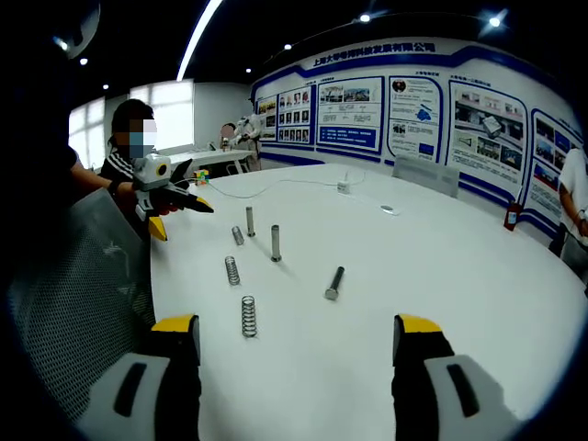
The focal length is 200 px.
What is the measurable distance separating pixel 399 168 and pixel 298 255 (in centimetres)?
100.1

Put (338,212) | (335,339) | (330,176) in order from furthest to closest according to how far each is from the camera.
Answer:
(330,176) → (338,212) → (335,339)

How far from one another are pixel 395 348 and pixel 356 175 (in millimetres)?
955

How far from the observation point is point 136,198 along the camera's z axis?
26.3cm

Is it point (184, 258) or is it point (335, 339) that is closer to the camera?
point (335, 339)

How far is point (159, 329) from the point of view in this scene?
0.247ft

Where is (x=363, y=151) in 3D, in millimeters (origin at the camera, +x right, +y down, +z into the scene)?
(868, -999, 2318)

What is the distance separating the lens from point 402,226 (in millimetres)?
425

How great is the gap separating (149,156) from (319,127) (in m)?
2.956

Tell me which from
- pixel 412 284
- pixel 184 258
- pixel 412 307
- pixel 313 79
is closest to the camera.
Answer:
pixel 412 307

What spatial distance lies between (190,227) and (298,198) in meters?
0.316

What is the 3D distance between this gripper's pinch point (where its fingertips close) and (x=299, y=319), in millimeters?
87

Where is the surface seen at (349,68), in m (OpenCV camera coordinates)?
(0.721, -2.199, 1.948)

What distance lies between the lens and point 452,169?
825 millimetres

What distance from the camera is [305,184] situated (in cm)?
73.1

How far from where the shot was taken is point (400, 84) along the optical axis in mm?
1539

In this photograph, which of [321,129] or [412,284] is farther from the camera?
[321,129]

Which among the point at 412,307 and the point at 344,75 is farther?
the point at 344,75

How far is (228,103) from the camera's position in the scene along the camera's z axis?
3.799 meters

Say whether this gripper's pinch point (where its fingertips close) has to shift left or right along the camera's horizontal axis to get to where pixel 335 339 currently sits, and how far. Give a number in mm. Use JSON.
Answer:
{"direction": "right", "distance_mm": 36}

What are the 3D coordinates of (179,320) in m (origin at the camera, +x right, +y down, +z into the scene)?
(-0.070, 0.056, 0.090)

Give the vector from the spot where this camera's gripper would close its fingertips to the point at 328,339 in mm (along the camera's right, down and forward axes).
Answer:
(28, 56, 51)

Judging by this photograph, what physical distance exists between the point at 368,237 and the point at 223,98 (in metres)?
4.932

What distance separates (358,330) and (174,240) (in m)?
0.365

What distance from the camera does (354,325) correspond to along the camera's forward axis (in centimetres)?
19.1

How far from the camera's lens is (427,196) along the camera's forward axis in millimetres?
712

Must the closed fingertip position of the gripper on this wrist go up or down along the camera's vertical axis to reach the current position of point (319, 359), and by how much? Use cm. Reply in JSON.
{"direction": "down", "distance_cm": 6.7}
